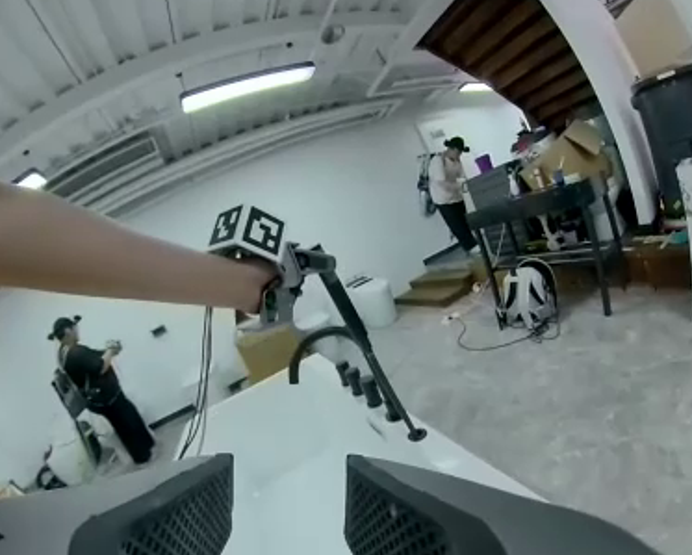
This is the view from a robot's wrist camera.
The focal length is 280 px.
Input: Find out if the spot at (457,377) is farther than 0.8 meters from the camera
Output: yep
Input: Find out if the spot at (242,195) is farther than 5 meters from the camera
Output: nope
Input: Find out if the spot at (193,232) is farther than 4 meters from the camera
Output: nope
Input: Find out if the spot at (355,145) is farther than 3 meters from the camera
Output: yep
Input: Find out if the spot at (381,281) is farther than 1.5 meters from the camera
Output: yep
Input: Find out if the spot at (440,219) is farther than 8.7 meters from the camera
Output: nope
